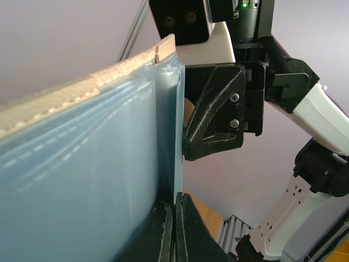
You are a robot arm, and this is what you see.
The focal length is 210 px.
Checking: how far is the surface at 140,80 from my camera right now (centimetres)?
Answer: about 8.7 centimetres
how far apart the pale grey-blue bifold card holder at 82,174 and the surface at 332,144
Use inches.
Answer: about 15.8 inches
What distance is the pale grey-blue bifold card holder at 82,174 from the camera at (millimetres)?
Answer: about 64 millimetres
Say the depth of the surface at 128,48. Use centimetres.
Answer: about 88.5 centimetres
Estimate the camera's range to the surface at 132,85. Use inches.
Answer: about 3.3 inches
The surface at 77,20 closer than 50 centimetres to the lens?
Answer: no
